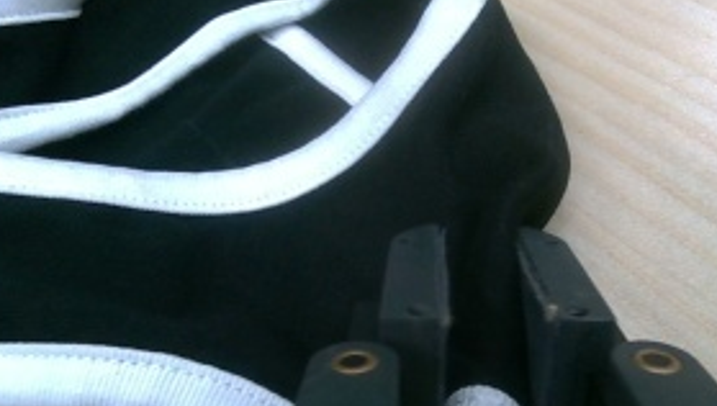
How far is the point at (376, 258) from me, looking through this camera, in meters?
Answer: 0.104 meters.
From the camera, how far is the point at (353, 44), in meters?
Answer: 0.157 meters.
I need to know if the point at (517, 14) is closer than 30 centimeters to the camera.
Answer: Yes.
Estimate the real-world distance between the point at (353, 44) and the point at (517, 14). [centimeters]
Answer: 4.9 centimeters.
